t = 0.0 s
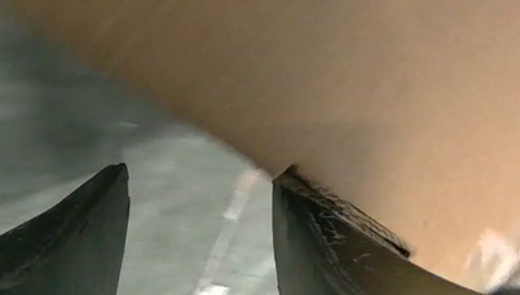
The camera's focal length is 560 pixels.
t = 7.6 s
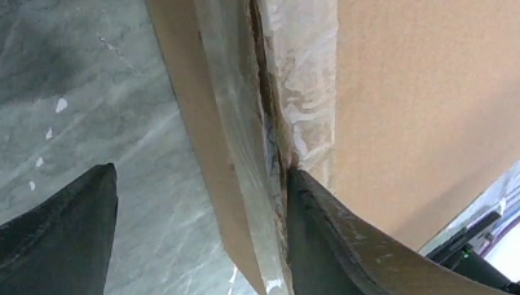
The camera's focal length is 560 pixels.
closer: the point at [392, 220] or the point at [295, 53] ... point at [295, 53]
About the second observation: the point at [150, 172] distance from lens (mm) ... 210
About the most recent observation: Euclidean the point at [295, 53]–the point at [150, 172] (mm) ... 110
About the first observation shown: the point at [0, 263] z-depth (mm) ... 81
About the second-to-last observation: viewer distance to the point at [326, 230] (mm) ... 100
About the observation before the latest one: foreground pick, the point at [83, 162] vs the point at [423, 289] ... point at [423, 289]
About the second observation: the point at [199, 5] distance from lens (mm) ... 119
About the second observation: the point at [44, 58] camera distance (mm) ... 149
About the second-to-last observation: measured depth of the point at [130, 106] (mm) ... 149
